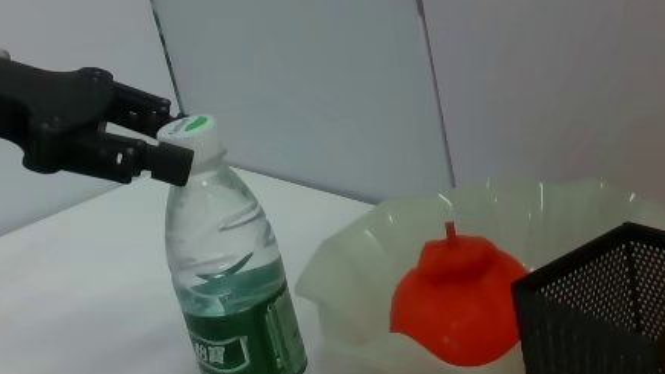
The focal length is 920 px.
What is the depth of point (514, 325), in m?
0.491
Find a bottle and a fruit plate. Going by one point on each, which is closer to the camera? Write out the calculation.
Bottle: at (222, 251), depth ~ 47.5 cm
Fruit plate: at (535, 220), depth ~ 60.8 cm
Comparison: 47.5 < 60.8
Closer to the camera: bottle
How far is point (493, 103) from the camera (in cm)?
63.7
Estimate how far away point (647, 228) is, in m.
0.400
